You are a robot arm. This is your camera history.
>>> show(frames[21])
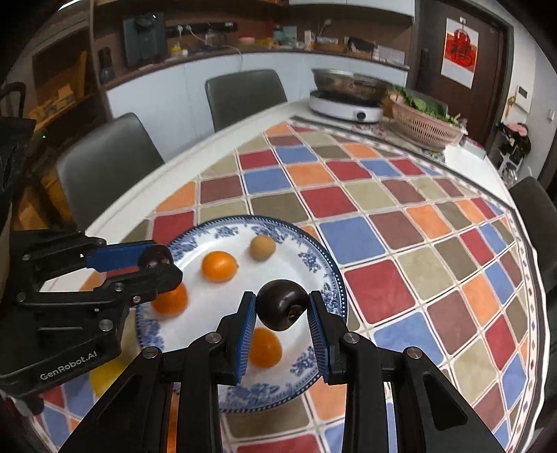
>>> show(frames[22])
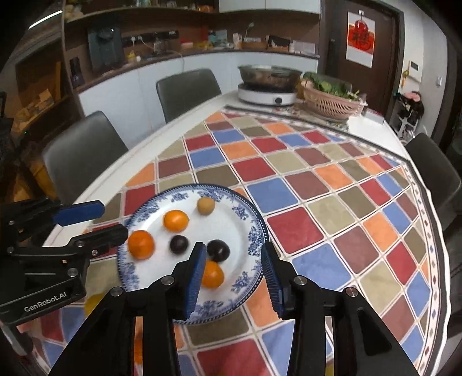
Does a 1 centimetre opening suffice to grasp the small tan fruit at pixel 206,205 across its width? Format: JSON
{"estimate": false}
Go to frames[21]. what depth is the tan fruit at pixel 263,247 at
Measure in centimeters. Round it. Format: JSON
{"estimate_cm": 23}
